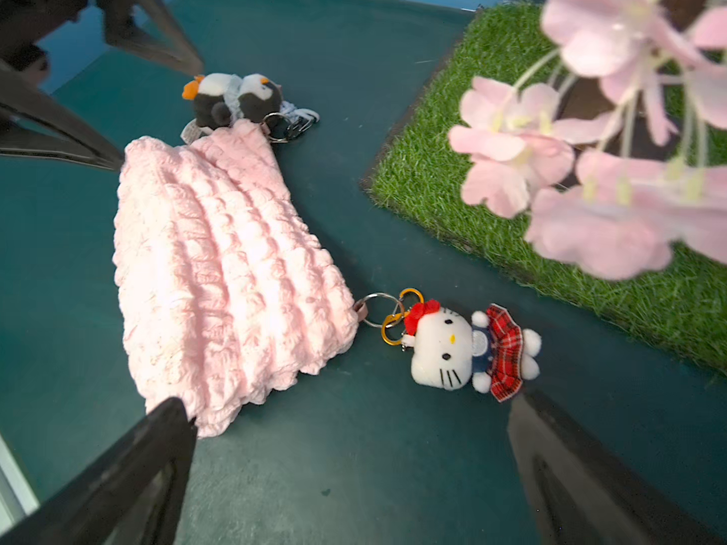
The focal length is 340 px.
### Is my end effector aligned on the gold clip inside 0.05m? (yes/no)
no

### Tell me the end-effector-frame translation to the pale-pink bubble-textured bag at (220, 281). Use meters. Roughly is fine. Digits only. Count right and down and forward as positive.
-0.10, +0.08, +0.17

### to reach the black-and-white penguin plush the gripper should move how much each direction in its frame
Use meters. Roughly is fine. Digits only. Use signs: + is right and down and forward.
-0.14, -0.03, +0.39

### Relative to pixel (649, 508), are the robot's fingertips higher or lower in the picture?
higher

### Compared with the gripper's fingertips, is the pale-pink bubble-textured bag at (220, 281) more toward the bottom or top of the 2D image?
top

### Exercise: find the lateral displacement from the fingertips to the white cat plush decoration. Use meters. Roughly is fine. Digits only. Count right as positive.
+0.09

